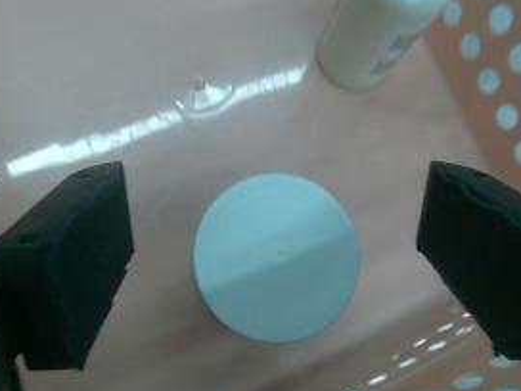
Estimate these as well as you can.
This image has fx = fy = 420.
- From this view, does the small white round jar appear wider than 2 centimetres? Return a boolean.
= true
- left or right: which way does the small white round jar go to reach the little white dropper bottle?
= right
- In image coordinates, must the small white round jar move up or down to reach the little white dropper bottle?
= up
